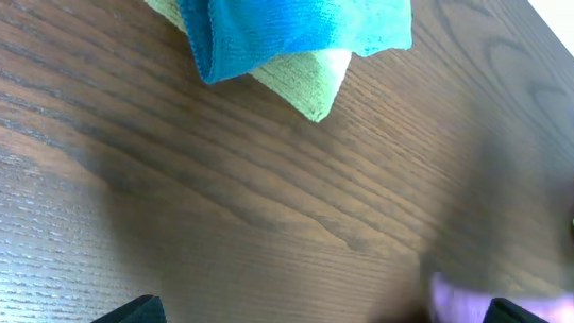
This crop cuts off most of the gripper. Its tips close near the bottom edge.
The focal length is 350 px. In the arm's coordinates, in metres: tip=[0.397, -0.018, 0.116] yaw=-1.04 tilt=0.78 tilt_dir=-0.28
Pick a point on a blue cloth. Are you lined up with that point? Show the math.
Blue cloth: at (243, 31)
Where the gripper would land, going straight down: (190, 257)
Offset right in the picture ≈ 0.004 m
Offset up in the picture ≈ 0.108 m
Picture right, in the arm's axes = (cos(yaw), sin(yaw)) = (cos(-1.04), sin(-1.04)) = (0.506, -0.862)
Picture up, in the arm's axes = (-sin(yaw), cos(yaw)) = (0.862, 0.506)
Move = offset right * picture right + offset up * picture up = 0.004 * (0.506, -0.862) + 0.108 * (0.862, 0.506) = (0.095, 0.051) m
New position = tip + move = (0.397, -0.018) + (0.095, 0.051) = (0.492, 0.033) m
Distance to move = sqrt(0.095^2 + 0.051^2) = 0.108 m
Lined up (within 0.02 m)? 0.108 >= 0.02, so no
